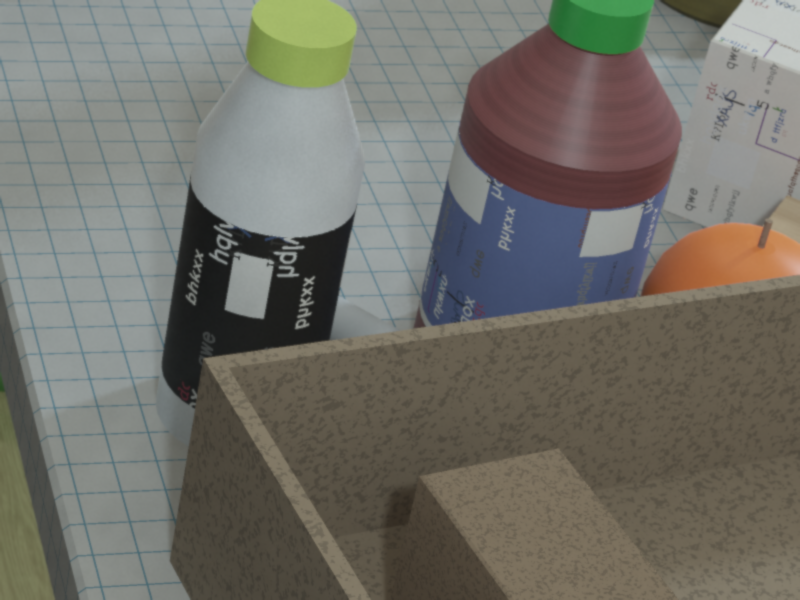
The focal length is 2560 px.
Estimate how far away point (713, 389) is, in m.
0.797
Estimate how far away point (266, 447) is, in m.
0.676
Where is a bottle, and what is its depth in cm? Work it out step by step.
Pixel: (554, 171)
Edge pixels: (454, 146), (664, 194)
Span in pixels = sqrt((664 - 454)^2 + (194 - 146)^2) = 215 px
True span ≈ 6.7 cm
Distance = focal length * true span / span in pixels = 2560 * 6.7 / 215 = 79.8 cm
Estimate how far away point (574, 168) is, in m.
0.773
